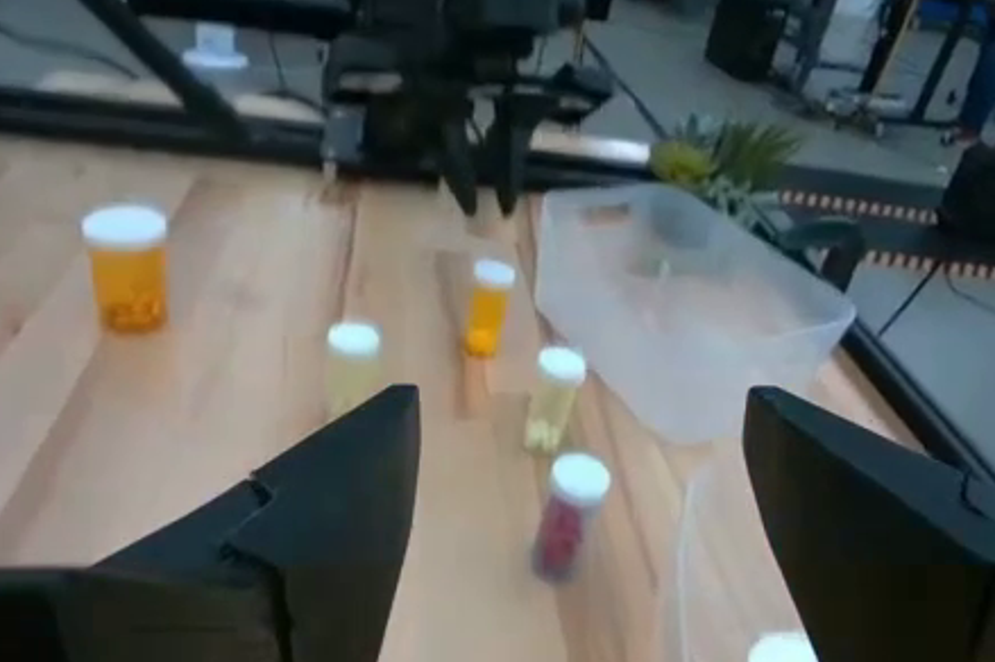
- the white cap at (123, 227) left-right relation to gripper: Left.
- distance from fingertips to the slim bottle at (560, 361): 29 centimeters.
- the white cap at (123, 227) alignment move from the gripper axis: Left: 24 centimeters / down: 6 centimeters.
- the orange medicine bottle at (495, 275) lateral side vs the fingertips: Left.
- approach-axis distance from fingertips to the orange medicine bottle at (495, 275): 34 centimeters.
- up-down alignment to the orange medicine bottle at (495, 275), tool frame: Down: 10 centimeters.
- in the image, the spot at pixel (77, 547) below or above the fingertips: Below.
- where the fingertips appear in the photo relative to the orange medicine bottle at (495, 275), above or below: Below.
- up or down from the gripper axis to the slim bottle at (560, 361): Down.
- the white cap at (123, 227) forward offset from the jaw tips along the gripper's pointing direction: 30 centimeters.
